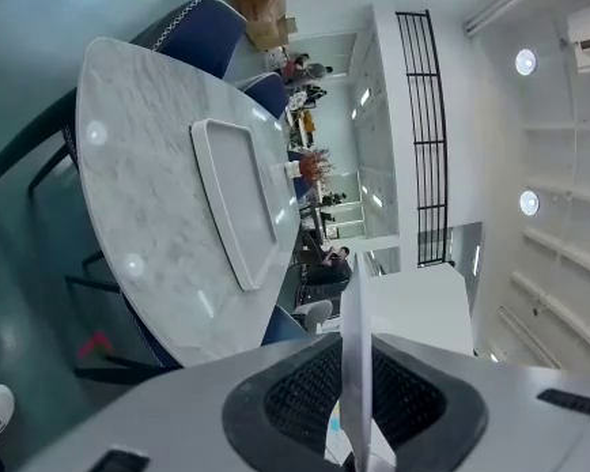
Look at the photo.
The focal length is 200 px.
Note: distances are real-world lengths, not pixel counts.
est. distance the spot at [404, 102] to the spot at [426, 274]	353 cm
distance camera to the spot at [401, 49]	286 cm
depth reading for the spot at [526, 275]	301 cm
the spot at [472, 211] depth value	367 cm
